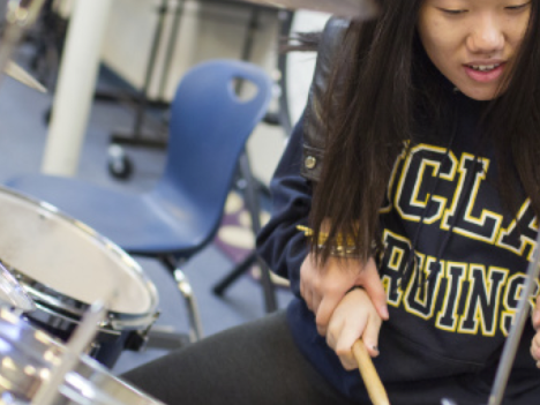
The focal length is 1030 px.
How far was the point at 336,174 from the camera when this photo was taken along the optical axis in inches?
56.8

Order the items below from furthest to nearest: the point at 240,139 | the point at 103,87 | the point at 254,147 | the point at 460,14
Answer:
the point at 103,87 > the point at 254,147 > the point at 240,139 > the point at 460,14

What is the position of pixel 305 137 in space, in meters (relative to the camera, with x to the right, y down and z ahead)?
(0.05, -0.10, 1.56)

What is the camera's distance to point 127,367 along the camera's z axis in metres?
2.70

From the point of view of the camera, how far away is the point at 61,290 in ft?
6.22

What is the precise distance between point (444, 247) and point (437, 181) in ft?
0.32

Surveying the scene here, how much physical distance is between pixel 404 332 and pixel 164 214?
1251 mm

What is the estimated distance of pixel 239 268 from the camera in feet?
10.9

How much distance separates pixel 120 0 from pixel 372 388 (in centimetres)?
474

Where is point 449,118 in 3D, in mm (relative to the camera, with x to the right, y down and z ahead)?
(263, -123, 1506)

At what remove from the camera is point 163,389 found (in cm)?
158

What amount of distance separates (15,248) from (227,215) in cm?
212

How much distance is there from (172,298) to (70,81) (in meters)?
0.76

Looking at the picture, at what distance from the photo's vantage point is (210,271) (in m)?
3.52

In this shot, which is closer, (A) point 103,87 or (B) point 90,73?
(B) point 90,73

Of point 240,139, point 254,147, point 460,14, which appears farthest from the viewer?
point 254,147

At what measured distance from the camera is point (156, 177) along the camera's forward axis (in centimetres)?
425

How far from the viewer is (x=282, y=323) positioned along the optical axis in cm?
164

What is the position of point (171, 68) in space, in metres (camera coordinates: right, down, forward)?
(-0.50, -0.67, 5.20)

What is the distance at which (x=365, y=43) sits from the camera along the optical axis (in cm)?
143

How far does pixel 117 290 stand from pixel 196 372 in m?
0.38

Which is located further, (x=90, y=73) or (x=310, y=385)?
(x=90, y=73)

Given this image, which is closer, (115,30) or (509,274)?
(509,274)
